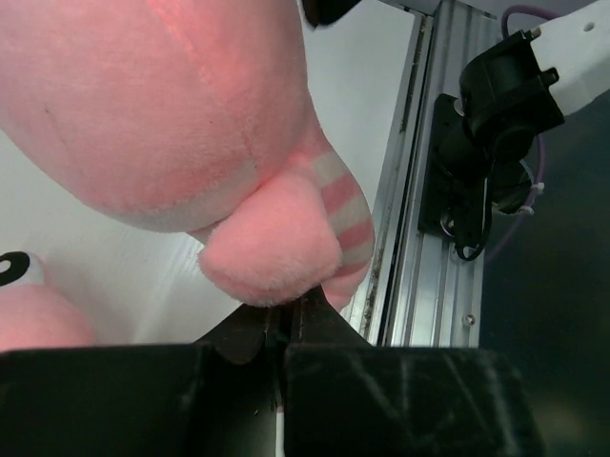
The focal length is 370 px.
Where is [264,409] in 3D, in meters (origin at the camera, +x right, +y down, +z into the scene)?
(-0.007, 0.029, 0.061)

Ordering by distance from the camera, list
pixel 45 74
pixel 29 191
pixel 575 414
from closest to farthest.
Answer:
pixel 45 74 < pixel 29 191 < pixel 575 414

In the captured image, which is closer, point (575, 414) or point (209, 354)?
point (209, 354)

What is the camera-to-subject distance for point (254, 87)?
8.6 cm

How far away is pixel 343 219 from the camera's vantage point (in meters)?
0.13

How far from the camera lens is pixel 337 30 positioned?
0.49m

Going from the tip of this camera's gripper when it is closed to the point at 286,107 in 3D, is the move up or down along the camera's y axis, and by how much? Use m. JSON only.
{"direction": "up", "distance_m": 0.049}

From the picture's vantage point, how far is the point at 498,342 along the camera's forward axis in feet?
1.20

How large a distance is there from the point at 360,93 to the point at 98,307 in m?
0.36

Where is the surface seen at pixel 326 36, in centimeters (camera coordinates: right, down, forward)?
(2.4, -25.4, 47.8)

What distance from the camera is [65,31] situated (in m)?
0.07

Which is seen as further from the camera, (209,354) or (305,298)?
(305,298)

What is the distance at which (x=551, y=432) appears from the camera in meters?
0.34

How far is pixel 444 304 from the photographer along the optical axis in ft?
1.21

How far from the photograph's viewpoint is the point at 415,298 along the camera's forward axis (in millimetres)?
367

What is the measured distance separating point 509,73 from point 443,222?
0.15m

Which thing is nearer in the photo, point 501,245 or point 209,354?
point 209,354

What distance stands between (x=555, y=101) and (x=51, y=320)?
0.39 m

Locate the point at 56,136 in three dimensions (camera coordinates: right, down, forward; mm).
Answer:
(-56, -22, 83)

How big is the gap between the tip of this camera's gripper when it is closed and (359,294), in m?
0.22

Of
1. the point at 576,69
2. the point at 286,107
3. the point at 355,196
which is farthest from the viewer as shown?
the point at 576,69

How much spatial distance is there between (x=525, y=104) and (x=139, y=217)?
316mm

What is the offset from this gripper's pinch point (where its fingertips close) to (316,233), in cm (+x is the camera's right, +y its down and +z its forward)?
(0.8, -1.6, -5.7)

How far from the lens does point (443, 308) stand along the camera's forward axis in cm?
36.7

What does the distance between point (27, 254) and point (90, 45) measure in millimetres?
237

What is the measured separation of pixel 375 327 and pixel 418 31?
43.2 centimetres

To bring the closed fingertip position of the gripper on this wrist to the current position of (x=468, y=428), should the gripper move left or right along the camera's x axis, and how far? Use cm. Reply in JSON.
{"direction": "right", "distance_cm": 1.9}
